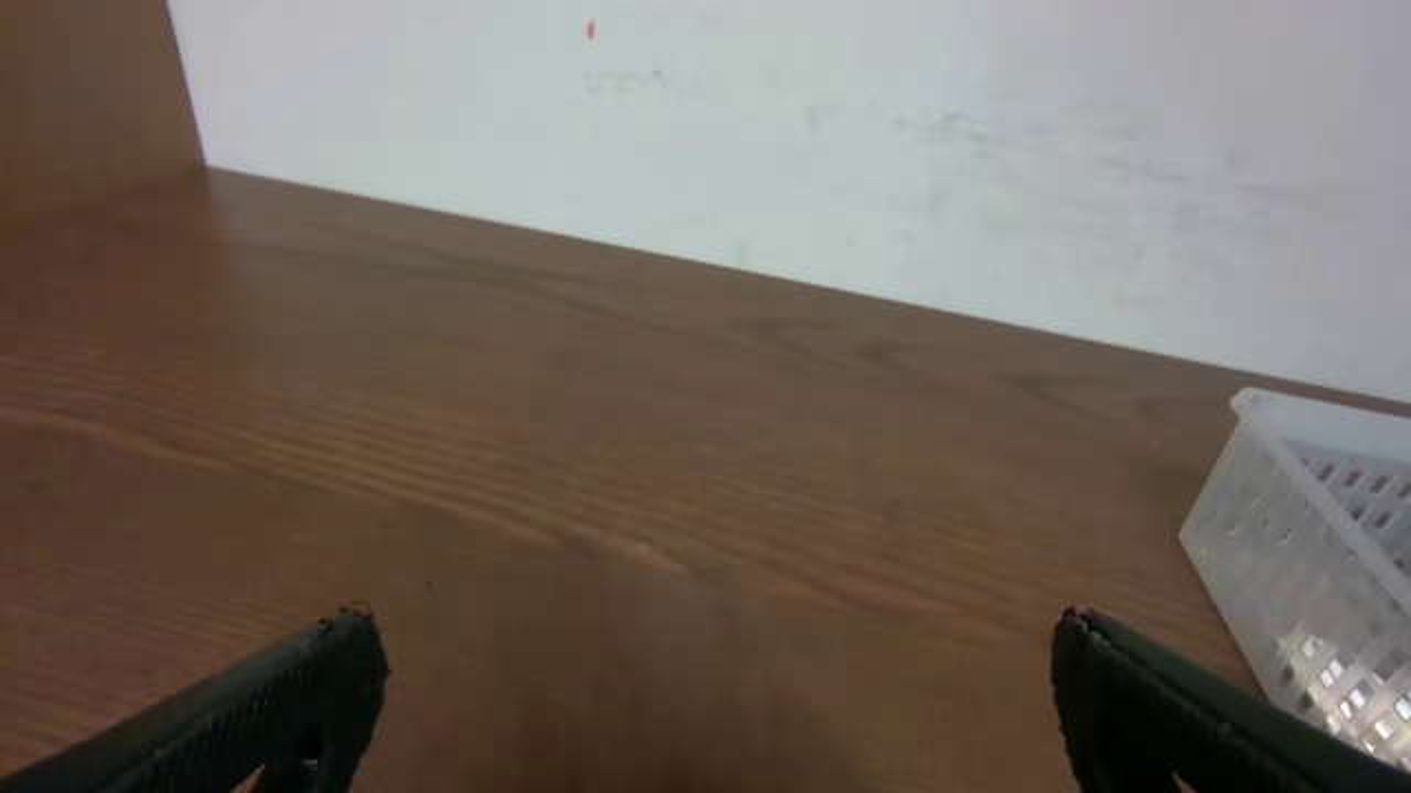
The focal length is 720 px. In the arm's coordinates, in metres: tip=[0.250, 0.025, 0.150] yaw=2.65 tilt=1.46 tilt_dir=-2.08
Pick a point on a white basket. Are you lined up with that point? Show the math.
White basket: pixel (1323, 553)
Going straight down, the gripper lands: below the picture
Gap right in the picture ≈ 0.260 m
Gap up in the picture ≈ 0.141 m
Picture right, in the arm's axes = (cos(yaw), sin(yaw)) = (cos(2.65), sin(2.65)) = (-0.882, 0.472)
Picture up, in the arm's axes = (-sin(yaw), cos(yaw)) = (-0.472, -0.882)
Move = gap right * picture right + gap up * picture up = 0.260 * (-0.882, 0.472) + 0.141 * (-0.472, -0.882) = (-0.296, -0.002) m
Goal = tip + move = (0.250, 0.025) + (-0.296, -0.002) = (-0.046, 0.023) m
Length of the move = sqrt((-0.296)^2 + (-0.002)^2) = 0.296 m
Lined up (within 0.02 m)? 0.296 >= 0.02, so no
